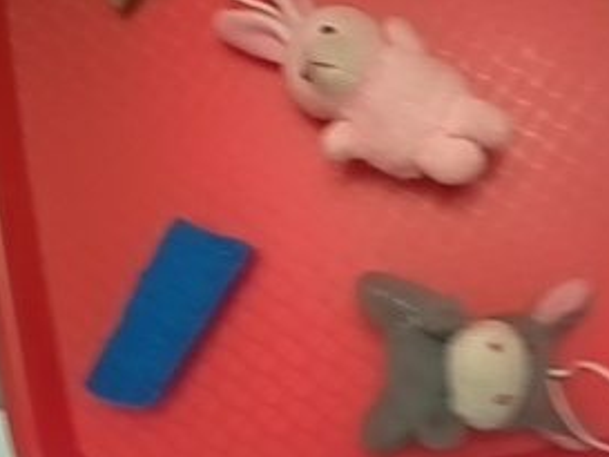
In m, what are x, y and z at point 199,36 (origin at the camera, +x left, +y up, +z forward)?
(0.040, 0.072, 0.282)

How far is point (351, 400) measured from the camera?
26.1 centimetres

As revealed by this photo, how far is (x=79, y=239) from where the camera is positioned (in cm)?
28.5

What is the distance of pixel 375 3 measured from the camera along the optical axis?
272mm

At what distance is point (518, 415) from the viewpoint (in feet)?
0.748

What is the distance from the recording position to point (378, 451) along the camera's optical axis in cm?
23.8

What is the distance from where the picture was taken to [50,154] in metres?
0.290

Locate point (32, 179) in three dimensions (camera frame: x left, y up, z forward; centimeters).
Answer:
(10.5, 1.9, 29.0)

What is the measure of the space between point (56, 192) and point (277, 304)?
0.315 feet

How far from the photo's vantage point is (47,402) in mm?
275

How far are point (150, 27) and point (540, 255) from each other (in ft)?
0.553

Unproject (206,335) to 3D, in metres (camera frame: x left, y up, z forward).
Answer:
(0.036, -0.039, 0.273)

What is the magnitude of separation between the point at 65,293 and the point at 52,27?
0.338ft

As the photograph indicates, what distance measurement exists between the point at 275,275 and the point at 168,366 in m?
0.049

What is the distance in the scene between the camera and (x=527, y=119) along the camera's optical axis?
10.17 inches

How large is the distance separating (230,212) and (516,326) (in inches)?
4.35

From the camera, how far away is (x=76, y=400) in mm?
280
